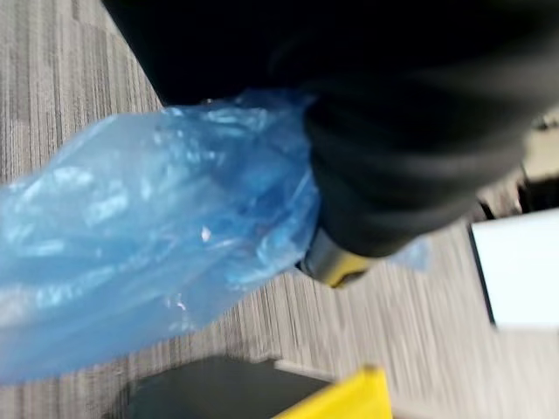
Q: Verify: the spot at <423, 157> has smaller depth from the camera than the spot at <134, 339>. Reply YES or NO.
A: YES
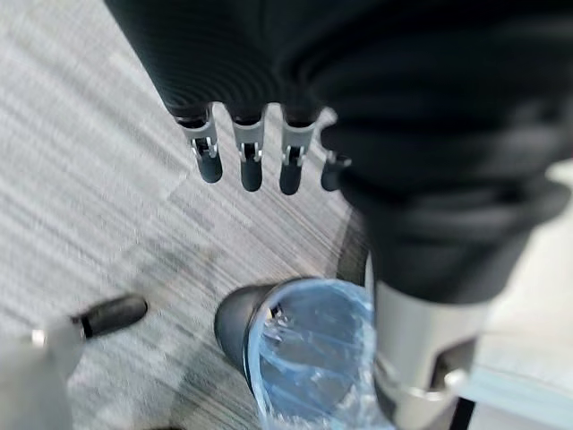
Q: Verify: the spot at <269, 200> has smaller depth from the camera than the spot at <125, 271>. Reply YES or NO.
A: NO
